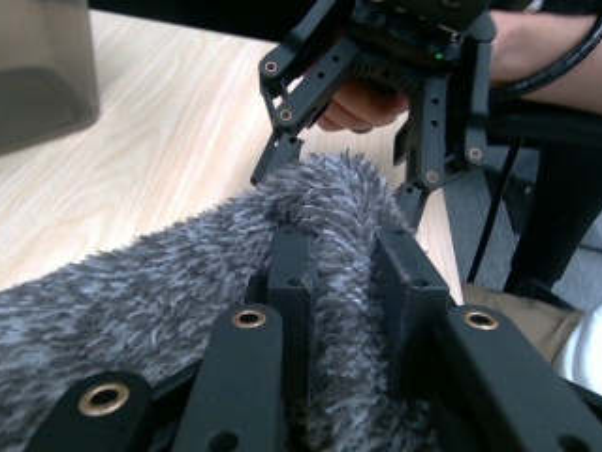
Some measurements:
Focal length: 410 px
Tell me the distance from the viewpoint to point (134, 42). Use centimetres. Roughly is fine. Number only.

43

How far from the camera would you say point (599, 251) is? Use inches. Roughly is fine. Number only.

50

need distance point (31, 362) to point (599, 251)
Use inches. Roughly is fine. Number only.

60

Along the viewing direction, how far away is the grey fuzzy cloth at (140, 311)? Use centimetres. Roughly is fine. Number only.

9

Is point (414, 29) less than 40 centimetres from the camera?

yes

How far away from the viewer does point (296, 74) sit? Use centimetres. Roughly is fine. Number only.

18

